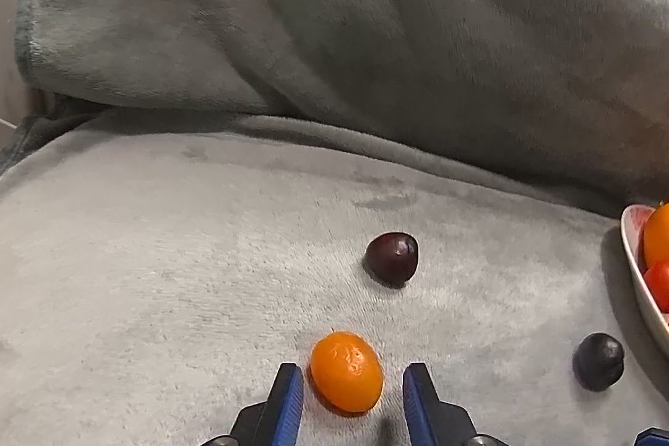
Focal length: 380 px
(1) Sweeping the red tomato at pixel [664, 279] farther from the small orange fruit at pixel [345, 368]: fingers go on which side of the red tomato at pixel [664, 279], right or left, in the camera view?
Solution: left
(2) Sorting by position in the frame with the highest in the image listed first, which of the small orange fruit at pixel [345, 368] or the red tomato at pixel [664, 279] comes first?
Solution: the red tomato
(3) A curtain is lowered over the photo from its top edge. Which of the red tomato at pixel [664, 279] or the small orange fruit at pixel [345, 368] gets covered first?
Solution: the red tomato
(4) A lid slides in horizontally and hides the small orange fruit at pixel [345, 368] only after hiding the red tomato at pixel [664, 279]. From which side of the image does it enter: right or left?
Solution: right
